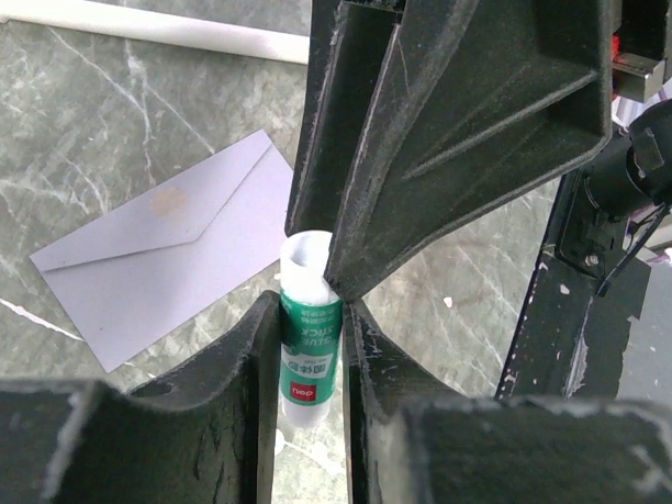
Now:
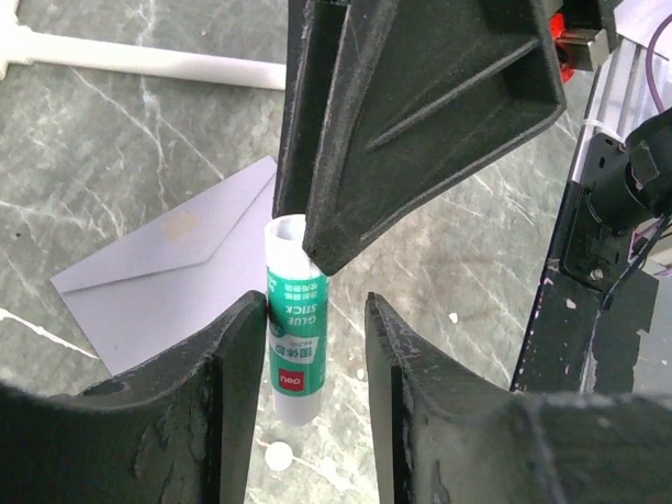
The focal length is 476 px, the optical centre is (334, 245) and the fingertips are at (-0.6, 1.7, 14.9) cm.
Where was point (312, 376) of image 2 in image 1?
[324, 388]
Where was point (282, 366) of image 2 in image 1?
[295, 380]
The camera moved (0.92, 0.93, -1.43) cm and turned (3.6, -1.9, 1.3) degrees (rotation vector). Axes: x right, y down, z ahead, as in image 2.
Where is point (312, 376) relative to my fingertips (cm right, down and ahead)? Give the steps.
In image 1: (324, 388)
Lens distortion: small
With the camera's turn undone = (324, 388) rotated by (-3.6, 1.9, -1.3) degrees = (343, 421)
Shift in y = 421 - 376 = 45 px
Pixels from centre = 421 - 245 = 176 px
Depth = (focal length * move down - pixels from centre * move ahead) / shift = (476 * 0.93 - 176 * (-1.43)) / 45 = (442.68 - (-251.68)) / 45 = 694.36 / 45 = 15.4 cm
Right of the camera = (x - centre x) * depth / focal length = (312 - 334) * 15.4 / 476 = -0.7 cm
Down from the camera = (y - centre y) * depth / focal length = (376 - 245) * 15.4 / 476 = 4.2 cm
From the fingertips = (right, down, depth) - fingertips = (-0.7, 4.2, 15.4) - (-0.6, 1.7, 14.9) = (-0.1, 2.5, 0.5) cm
Between the fingers? no
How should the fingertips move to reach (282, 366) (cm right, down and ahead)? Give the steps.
In image 1: (295, 380)
Lens distortion: small
With the camera's turn undone = (295, 380) rotated by (-3.6, 1.9, -1.3) degrees = (314, 413)
Shift in y = 413 - 366 = 47 px
Pixels from centre = 413 - 245 = 168 px
Depth = (focal length * move down - pixels from centre * move ahead) / shift = (476 * 0.93 - 168 * (-1.43)) / 47 = (442.68 - (-240.24)) / 47 = 682.92 / 47 = 14.5 cm
Right of the camera = (x - centre x) * depth / focal length = (282 - 334) * 14.5 / 476 = -1.6 cm
Down from the camera = (y - centre y) * depth / focal length = (366 - 245) * 14.5 / 476 = 3.7 cm
From the fingertips = (right, down, depth) - fingertips = (-1.6, 3.7, 14.5) - (-0.6, 1.7, 14.9) = (-1.0, 2.0, -0.4) cm
Between the fingers? yes
